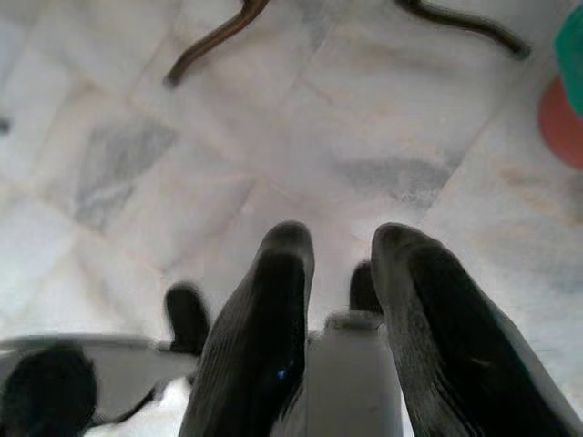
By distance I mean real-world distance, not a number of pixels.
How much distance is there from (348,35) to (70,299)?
71.7cm

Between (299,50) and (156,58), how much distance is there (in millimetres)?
290

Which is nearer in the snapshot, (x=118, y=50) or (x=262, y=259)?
(x=262, y=259)

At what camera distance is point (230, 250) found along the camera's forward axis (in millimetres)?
657

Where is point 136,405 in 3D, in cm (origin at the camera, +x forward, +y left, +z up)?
(39.6, 17.0, -20.9)

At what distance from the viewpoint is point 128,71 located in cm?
74.1

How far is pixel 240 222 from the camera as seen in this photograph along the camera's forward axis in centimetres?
66.0

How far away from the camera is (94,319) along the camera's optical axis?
2.226 feet

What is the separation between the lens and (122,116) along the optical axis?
0.722m

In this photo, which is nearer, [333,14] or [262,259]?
[262,259]

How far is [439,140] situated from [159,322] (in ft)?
1.935

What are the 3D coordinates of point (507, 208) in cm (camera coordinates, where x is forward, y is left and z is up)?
(60.6, -35.7, 0.7)

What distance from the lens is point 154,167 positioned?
694 millimetres

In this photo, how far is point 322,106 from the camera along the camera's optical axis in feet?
2.175

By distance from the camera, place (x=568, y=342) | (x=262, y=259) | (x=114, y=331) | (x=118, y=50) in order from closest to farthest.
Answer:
(x=262, y=259)
(x=568, y=342)
(x=114, y=331)
(x=118, y=50)

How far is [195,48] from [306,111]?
8.45 inches

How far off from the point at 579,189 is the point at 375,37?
0.428 m

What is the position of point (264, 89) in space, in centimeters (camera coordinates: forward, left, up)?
(68.0, 5.2, 23.0)

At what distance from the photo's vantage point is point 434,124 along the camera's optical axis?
0.634 metres

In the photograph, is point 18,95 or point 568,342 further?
point 18,95

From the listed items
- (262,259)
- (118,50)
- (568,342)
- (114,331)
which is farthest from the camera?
(118,50)

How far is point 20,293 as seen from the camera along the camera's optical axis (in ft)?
2.315

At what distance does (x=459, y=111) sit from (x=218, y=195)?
449 millimetres
